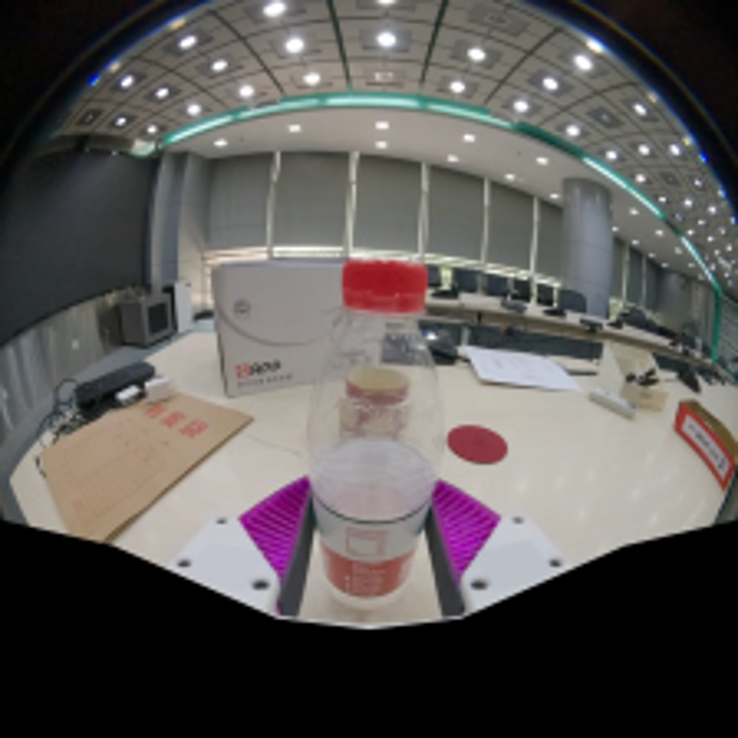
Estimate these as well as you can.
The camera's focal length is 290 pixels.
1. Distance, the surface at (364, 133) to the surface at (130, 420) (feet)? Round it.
15 feet.
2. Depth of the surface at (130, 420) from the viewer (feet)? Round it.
1 foot.
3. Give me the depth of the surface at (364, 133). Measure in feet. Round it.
11 feet.
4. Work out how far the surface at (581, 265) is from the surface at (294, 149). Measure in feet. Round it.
17 feet.
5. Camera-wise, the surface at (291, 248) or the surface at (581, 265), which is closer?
The surface at (581, 265).
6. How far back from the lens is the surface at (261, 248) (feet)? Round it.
15 feet.
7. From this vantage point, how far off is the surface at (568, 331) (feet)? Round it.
6 feet.
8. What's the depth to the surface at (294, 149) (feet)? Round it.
12 feet.
